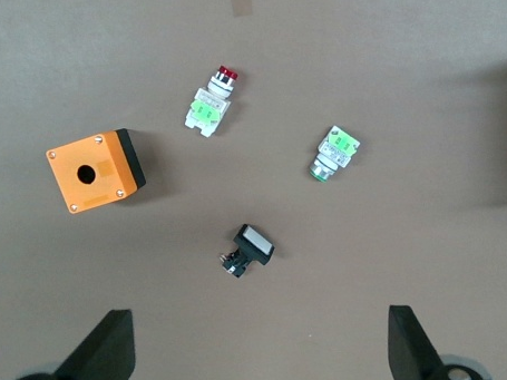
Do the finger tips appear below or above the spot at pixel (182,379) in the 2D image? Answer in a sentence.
The finger tips appear above the spot at pixel (182,379) in the 2D image.
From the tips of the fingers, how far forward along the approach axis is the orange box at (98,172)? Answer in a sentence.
Measured along the approach axis, the fingertips are short of the orange box at (98,172) by 32.0 cm.
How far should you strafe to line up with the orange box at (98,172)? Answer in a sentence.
Measured left/right from the fingertips, the orange box at (98,172) sits 20.6 cm left.
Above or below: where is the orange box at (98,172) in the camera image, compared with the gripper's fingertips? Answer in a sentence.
The orange box at (98,172) appears above the gripper's fingertips in the camera image.
